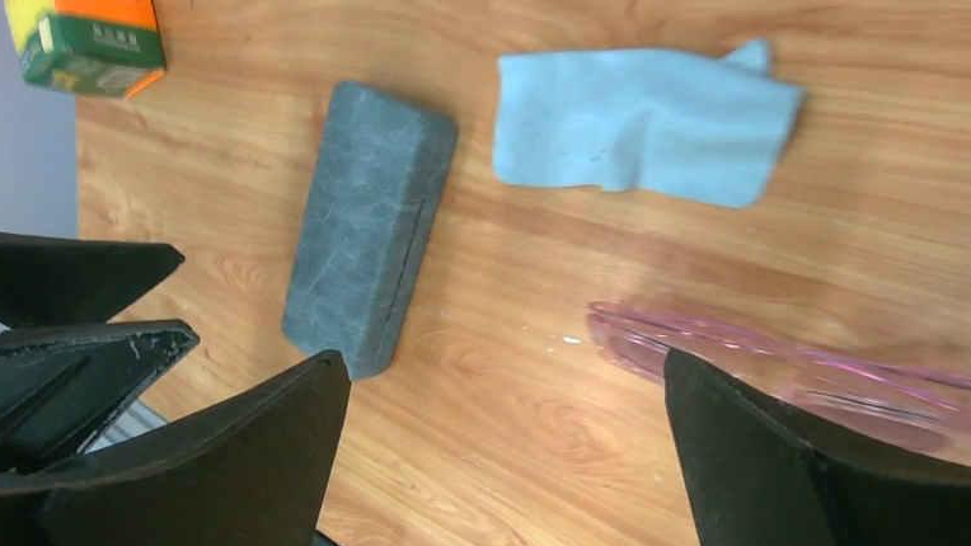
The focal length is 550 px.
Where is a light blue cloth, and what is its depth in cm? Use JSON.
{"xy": [667, 121], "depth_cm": 22.6}
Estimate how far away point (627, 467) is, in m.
0.27
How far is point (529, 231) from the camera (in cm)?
28.1
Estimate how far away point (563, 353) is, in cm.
28.1
